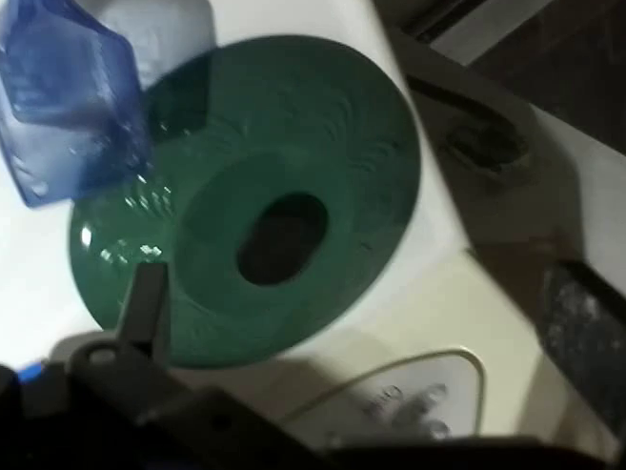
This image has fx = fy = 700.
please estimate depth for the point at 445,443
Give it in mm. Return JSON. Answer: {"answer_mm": 102}
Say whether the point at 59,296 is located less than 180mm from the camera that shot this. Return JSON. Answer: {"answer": false}
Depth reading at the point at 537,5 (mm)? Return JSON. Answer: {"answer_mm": 1541}
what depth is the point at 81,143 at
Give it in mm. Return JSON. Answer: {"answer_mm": 314}
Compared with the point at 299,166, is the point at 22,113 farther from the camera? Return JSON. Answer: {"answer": false}
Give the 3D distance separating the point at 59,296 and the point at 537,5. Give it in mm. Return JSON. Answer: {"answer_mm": 1390}
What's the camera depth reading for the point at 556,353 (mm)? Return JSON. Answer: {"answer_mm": 164}
